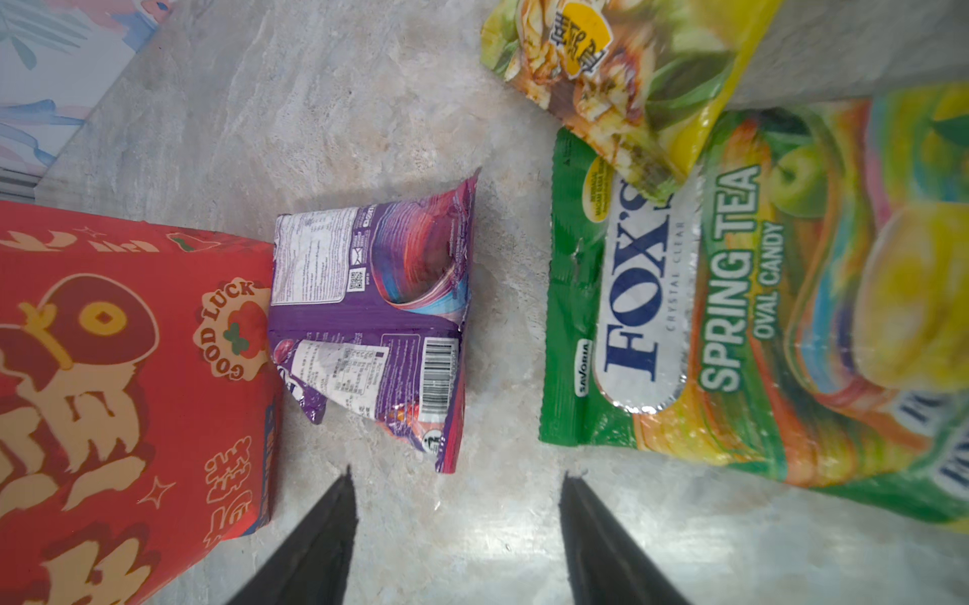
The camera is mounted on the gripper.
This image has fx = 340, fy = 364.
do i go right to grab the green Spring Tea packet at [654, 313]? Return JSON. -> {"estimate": true}
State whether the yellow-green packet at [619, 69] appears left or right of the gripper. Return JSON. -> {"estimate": "right"}
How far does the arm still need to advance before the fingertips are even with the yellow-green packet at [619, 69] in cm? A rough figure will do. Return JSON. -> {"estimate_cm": 8}
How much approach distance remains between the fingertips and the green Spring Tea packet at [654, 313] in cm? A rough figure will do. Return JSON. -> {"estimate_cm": 5}
